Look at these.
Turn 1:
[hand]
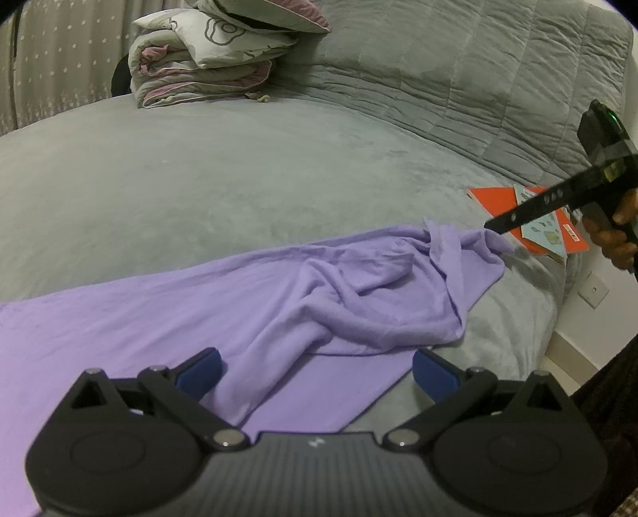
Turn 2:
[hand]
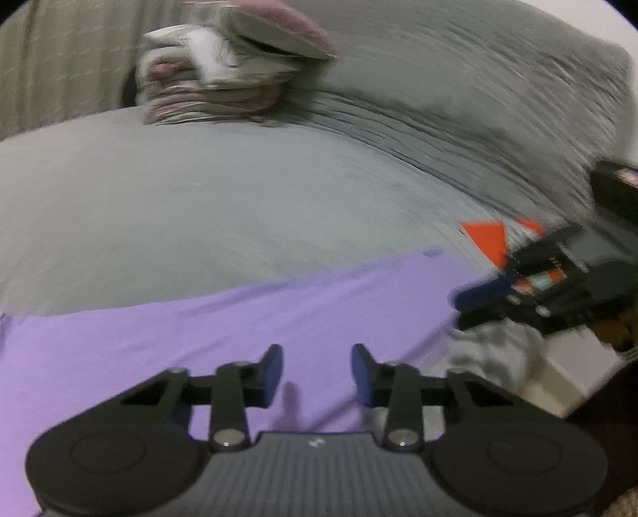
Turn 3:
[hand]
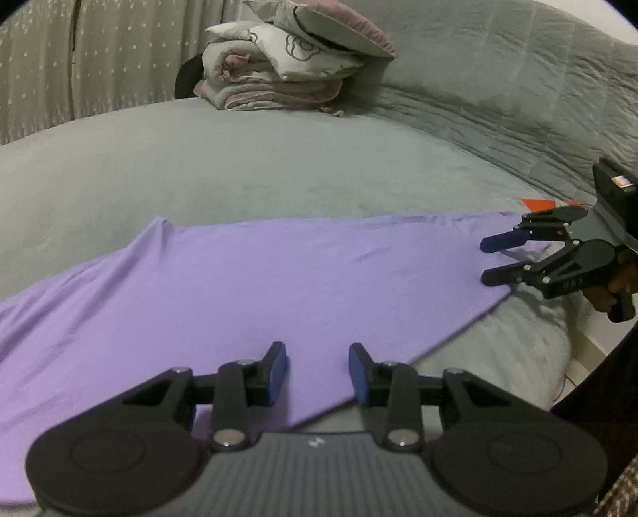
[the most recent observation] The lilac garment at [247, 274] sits 19.9 cm from the camera.
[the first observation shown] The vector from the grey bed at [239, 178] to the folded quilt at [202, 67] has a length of 62.6 cm.
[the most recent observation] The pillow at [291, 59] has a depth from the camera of 77.2 cm.
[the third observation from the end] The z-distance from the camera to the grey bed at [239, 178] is 32.7 cm.
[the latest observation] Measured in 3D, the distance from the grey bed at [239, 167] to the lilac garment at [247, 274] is 24.4 cm.
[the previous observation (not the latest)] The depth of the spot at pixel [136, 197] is 34.9 cm.
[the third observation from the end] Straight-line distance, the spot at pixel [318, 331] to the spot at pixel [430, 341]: 7.6 cm.
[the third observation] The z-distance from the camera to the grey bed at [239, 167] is 38.0 cm.
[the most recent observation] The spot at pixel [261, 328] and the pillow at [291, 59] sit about 96.5 cm from each other.
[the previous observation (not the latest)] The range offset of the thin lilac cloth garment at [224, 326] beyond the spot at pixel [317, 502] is 17.1 cm.
